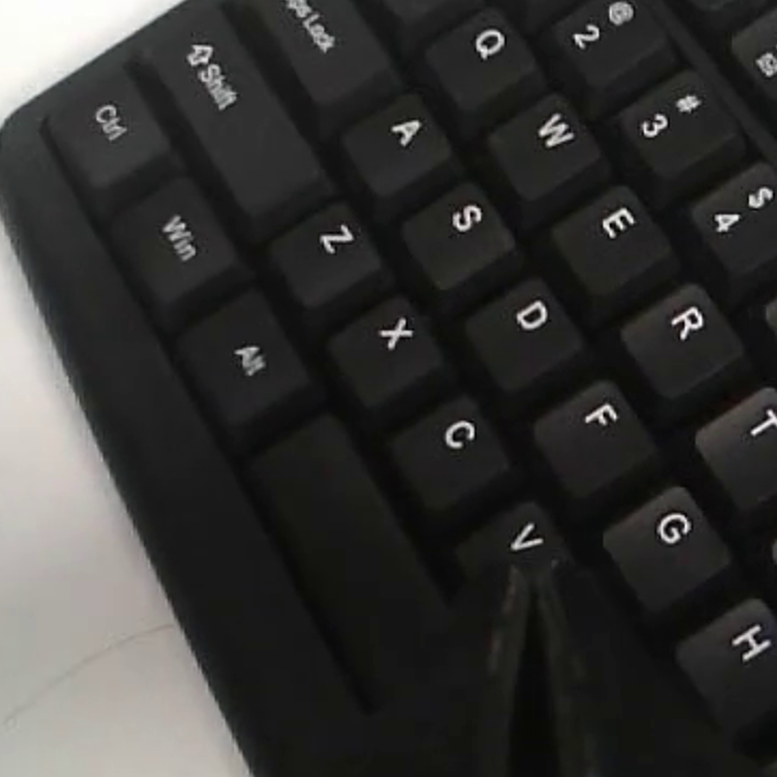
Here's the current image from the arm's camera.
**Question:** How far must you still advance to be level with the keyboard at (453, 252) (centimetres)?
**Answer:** 6.3 cm

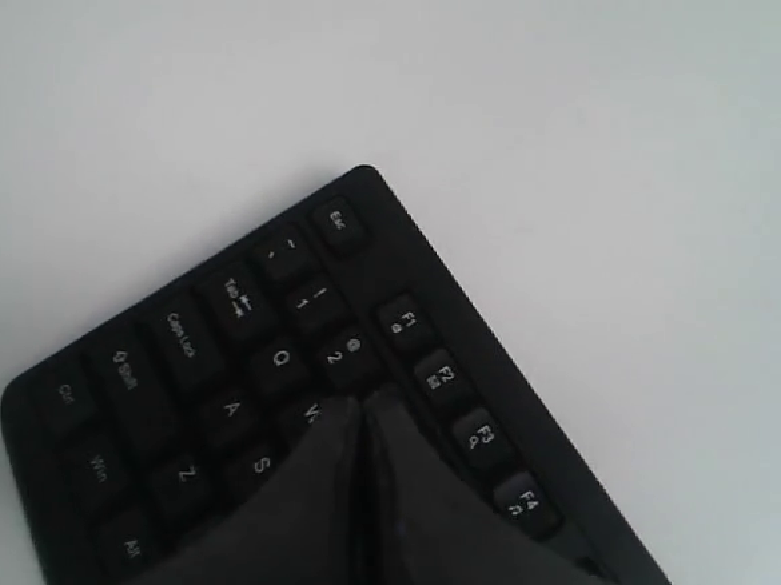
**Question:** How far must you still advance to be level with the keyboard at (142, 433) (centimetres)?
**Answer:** 6.4 cm

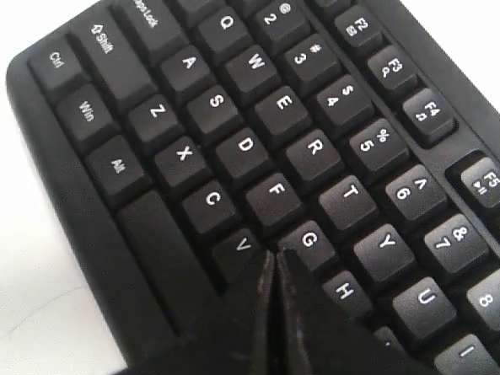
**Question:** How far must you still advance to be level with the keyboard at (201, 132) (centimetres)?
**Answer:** 4.1 cm

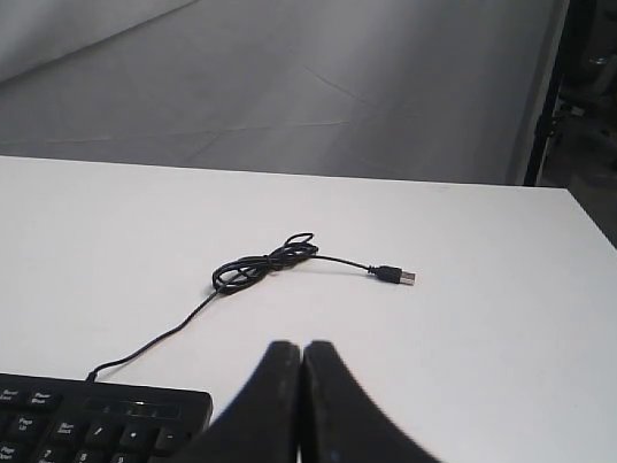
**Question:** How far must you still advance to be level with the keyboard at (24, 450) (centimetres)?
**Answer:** 14.7 cm

